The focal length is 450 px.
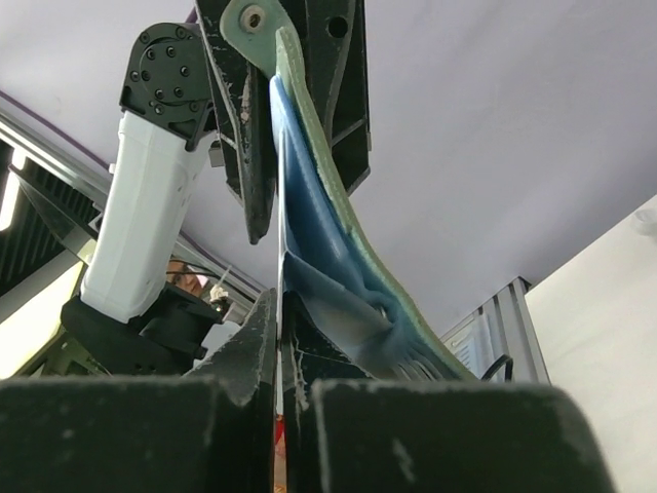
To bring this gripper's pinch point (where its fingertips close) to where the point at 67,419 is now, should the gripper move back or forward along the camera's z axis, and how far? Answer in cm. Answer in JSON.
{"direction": "back", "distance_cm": 11.8}

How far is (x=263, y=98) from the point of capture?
0.172 m

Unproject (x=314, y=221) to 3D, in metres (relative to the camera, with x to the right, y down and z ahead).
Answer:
(-0.005, -0.007, 0.133)

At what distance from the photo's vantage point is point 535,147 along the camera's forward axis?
1.872 feet

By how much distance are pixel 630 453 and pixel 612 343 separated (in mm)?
112

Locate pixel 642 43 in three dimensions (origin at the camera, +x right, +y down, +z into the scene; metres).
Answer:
(0.326, -0.213, 0.498)

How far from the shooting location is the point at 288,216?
0.448ft

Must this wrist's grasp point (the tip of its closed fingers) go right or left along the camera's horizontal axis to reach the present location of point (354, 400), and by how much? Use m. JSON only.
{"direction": "right", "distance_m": 0.019}

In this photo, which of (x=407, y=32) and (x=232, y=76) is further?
(x=407, y=32)

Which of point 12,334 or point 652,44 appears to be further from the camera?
point 12,334

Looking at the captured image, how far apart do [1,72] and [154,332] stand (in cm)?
57.9

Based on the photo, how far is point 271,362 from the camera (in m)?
0.086

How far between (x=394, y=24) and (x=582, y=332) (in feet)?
1.313

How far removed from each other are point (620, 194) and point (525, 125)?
5.80 inches

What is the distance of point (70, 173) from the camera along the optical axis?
695 millimetres

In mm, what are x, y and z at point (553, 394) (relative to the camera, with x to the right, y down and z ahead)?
(17, 11, 35)

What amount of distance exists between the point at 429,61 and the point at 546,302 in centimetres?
32.9

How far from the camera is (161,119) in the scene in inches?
11.32

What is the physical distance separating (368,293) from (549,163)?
1.740 ft

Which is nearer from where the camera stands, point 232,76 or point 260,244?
point 232,76

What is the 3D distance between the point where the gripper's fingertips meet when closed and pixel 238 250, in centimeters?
60.1

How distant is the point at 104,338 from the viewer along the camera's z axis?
14.44 inches

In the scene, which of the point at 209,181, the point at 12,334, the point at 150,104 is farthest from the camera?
the point at 12,334

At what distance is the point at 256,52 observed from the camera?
0.166m

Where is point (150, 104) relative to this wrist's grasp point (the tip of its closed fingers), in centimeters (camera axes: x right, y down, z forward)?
(-10.1, -11.1, 13.4)

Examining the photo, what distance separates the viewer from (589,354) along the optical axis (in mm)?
472

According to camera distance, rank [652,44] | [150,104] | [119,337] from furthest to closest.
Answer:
[652,44], [119,337], [150,104]
